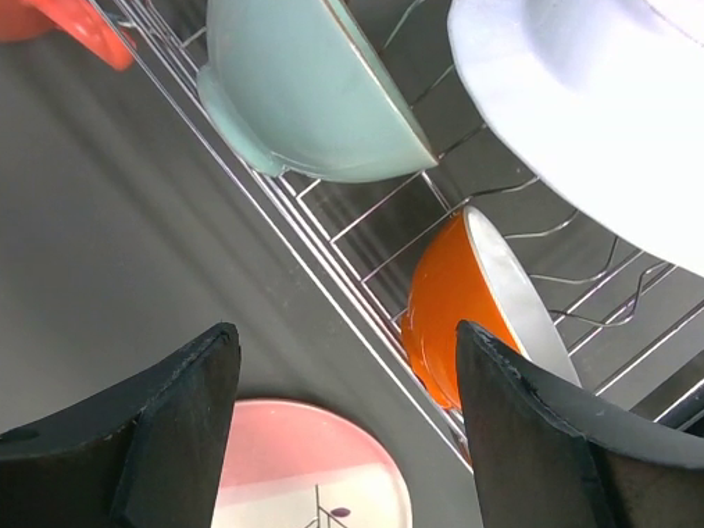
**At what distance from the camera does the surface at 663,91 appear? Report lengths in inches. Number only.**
6.7

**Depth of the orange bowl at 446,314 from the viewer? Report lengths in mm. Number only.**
220

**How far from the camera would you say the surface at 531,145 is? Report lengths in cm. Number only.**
17.5

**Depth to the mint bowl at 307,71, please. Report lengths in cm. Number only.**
16.5

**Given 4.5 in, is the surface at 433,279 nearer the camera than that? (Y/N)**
N

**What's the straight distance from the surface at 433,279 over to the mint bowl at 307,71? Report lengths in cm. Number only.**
10.3

